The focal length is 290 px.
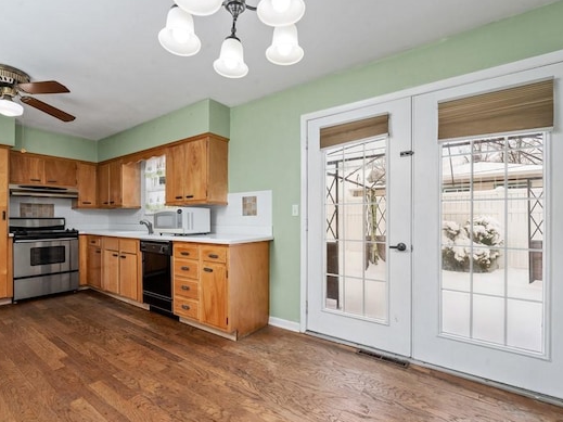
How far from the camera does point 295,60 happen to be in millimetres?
1610

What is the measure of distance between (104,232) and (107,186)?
0.97 meters

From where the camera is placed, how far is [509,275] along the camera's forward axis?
6.74ft

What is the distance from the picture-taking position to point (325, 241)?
2.79 metres

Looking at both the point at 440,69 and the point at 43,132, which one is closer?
the point at 440,69

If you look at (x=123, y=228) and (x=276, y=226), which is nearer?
(x=276, y=226)

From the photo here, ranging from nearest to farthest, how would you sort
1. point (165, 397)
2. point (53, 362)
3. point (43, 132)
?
point (165, 397) < point (53, 362) < point (43, 132)

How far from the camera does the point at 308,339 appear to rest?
2.72 metres

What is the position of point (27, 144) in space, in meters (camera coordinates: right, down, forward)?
(-3.71, -0.96, 4.04)

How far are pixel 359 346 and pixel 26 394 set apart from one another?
245cm

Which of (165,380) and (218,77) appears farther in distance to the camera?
(218,77)

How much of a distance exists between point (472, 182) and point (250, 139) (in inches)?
85.0

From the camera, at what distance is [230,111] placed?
351cm

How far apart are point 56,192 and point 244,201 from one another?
324 centimetres

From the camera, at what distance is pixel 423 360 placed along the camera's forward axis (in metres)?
2.28

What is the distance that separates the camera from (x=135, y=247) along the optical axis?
3.55m

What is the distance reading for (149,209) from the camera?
4543 millimetres

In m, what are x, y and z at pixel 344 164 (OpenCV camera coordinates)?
(0.56, -0.42, 2.71)

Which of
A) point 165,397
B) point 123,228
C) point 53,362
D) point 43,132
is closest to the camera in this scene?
point 165,397

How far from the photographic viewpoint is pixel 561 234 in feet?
6.25

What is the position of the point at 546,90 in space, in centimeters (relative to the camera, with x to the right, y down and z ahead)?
(164, -75, 194)

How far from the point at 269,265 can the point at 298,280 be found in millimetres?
380

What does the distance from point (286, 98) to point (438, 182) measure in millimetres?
1668
